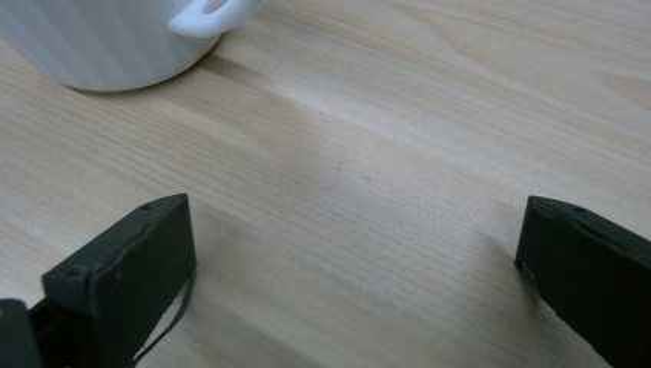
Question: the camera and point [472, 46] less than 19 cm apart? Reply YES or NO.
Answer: YES

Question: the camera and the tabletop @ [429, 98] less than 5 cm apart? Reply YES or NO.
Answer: NO

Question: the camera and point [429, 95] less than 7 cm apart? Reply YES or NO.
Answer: NO

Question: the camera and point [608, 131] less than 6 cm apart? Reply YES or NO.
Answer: NO

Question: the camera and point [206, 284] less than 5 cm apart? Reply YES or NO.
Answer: NO

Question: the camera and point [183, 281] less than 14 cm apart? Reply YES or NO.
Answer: YES

